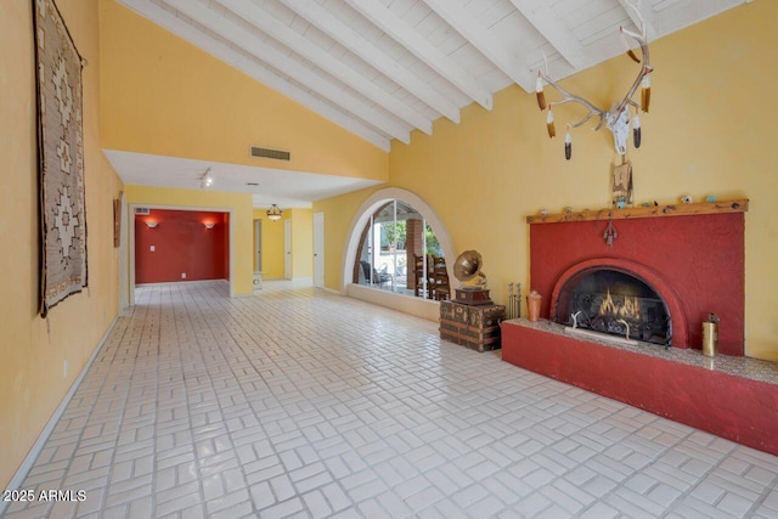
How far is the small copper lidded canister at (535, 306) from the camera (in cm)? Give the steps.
Endpoints: (534, 290), (531, 321)
Physical size ~ 34.2 cm
Size in pixels = sqrt((534 - 531)**2 + (321 - 290)**2) = 31 px
Focal length ~ 360 px
Distance from the camera = focal length * physical size / size in pixels = 360 * 34.2 / 31 = 397.2 cm
